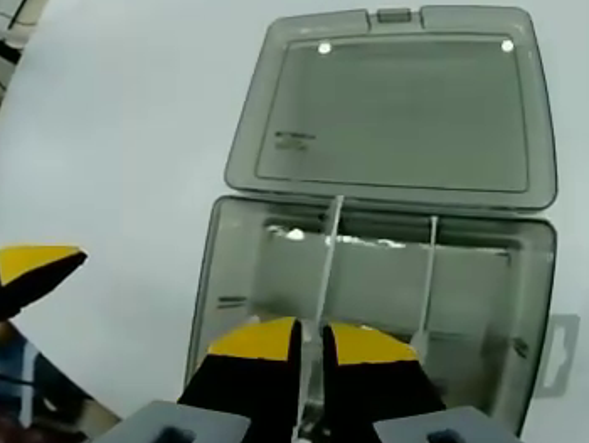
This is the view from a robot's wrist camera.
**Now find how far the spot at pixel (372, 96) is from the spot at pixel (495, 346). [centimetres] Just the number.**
14.6

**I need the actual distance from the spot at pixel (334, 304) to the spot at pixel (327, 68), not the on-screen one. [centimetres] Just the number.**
13.2

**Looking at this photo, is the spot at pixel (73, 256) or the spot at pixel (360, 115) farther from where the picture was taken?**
spot at pixel (360, 115)

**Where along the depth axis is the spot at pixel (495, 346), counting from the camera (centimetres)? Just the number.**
15.2

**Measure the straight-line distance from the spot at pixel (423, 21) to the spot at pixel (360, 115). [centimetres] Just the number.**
6.8

